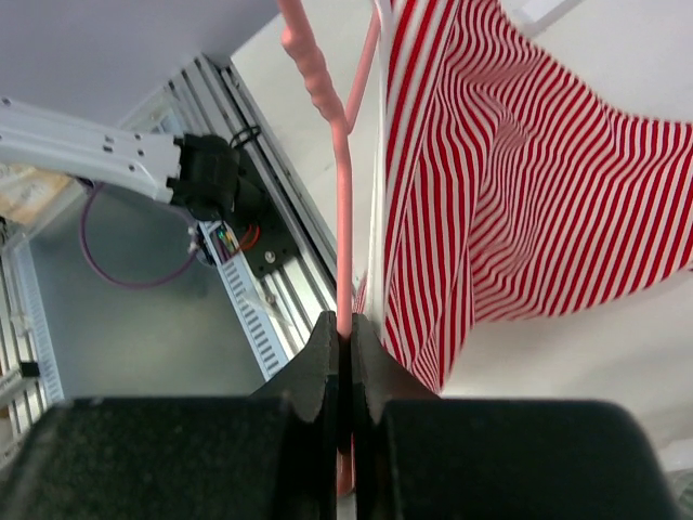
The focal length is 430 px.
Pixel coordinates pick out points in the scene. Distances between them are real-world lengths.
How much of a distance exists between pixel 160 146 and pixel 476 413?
480 mm

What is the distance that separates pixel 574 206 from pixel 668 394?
189mm

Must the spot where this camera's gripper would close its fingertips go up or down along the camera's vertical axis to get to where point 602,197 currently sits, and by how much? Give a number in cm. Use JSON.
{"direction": "up", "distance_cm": 8.4}

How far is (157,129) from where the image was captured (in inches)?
27.71

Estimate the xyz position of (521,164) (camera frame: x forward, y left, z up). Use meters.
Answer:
(0.420, -0.170, 0.100)

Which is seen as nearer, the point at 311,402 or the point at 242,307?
the point at 311,402

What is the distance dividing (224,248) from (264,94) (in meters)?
0.24

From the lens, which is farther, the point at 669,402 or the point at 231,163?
the point at 231,163

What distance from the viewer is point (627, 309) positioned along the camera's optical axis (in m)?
0.40

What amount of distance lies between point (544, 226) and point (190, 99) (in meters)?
0.58

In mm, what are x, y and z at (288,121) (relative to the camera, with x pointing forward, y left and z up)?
(602, 89, 203)

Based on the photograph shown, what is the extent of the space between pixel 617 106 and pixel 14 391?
0.94 m

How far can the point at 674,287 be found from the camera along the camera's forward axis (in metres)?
0.39

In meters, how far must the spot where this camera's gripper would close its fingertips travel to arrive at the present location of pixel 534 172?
0.34

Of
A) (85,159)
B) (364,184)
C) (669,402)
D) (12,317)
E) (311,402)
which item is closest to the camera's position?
(311,402)

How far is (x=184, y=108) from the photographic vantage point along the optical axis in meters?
0.69

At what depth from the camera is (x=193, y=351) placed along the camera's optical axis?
22.86 inches

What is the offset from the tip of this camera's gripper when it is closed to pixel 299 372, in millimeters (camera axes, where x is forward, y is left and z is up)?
(-59, 9, -3)

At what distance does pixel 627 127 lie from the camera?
1.367 ft

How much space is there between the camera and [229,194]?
481 mm

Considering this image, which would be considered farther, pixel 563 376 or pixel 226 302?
pixel 226 302

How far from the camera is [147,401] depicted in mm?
34

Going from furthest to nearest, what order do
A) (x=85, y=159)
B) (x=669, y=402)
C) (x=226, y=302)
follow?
(x=226, y=302) → (x=85, y=159) → (x=669, y=402)

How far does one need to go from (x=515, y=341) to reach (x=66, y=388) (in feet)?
2.18

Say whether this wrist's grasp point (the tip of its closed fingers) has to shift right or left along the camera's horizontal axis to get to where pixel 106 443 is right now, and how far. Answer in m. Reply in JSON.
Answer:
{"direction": "left", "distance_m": 0.017}

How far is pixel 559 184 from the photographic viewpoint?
0.41m

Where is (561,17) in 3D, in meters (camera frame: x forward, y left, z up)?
(0.483, -0.243, 0.284)
